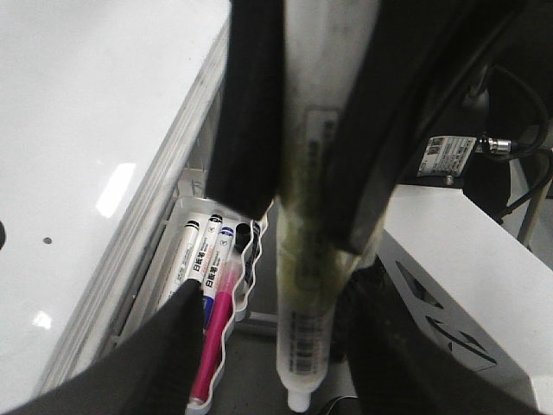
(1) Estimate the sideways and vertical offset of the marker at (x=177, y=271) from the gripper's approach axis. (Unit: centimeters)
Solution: Left by 9 centimetres, down by 14 centimetres.
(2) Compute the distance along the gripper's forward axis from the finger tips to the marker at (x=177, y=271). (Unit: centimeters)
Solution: 25 centimetres.
